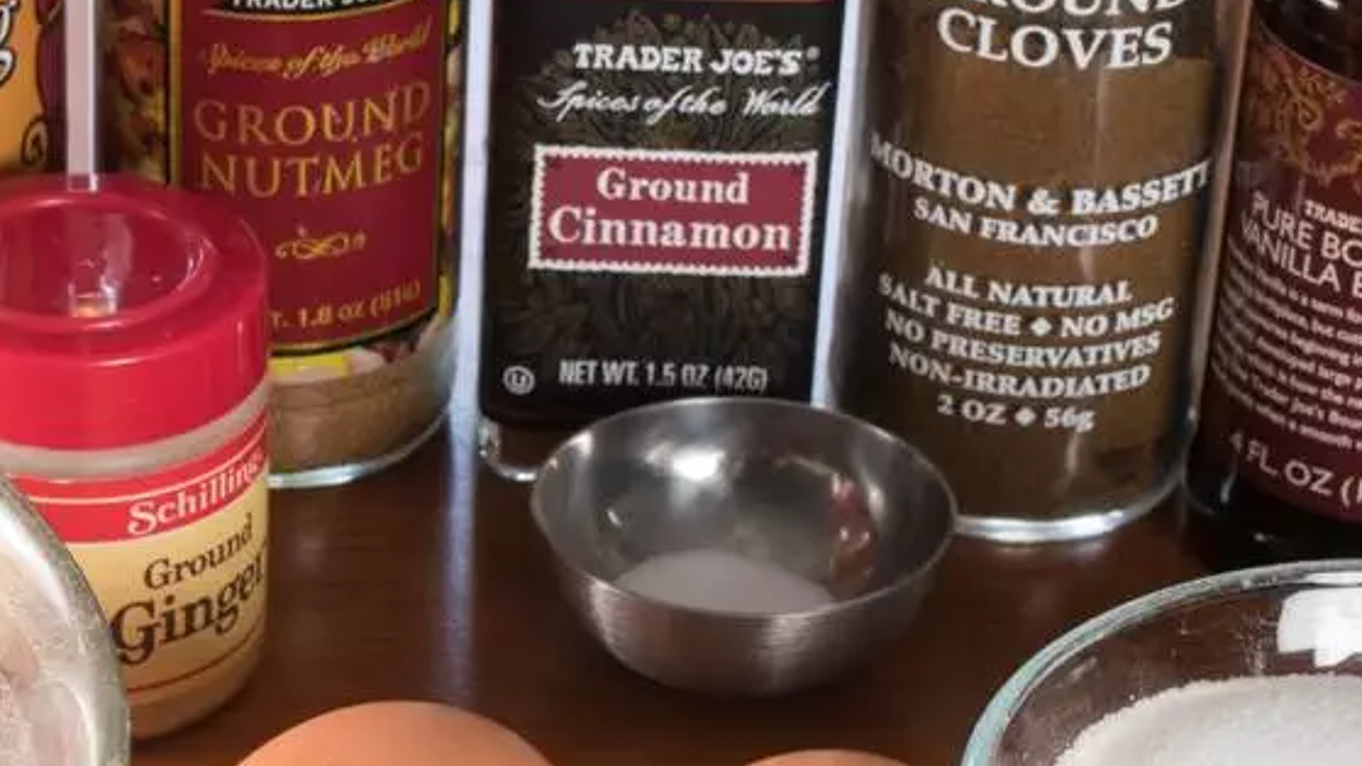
| the small metal bowl @ 743,542 z-depth | 749 mm |
| point 569,342 z-depth | 760 mm |
| point 843,518 z-depth | 744 mm |
| point 50,689 z-depth | 607 mm |
| point 389,476 z-depth | 778 mm |
| dist point 389,476 to the small metal bowl @ 743,542 | 55 mm |
